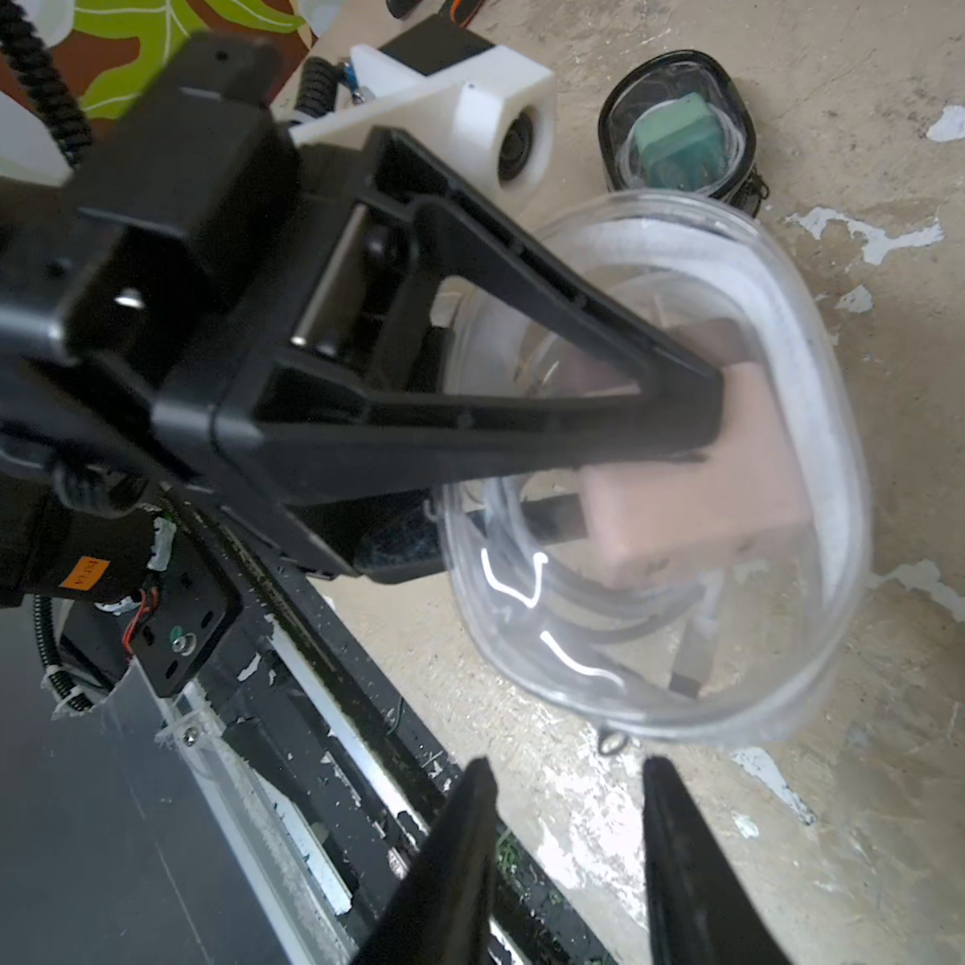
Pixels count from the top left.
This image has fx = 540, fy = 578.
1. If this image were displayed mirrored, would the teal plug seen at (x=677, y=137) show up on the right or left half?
left
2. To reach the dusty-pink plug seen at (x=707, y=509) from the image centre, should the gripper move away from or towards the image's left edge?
away from
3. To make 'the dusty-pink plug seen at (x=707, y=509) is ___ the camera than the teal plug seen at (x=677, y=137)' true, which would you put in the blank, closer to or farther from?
closer to
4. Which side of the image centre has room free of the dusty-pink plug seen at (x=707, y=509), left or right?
left
